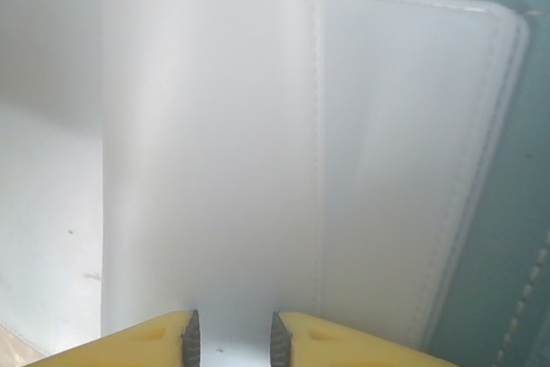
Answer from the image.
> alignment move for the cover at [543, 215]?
right 4.6 centimetres / up 3.6 centimetres
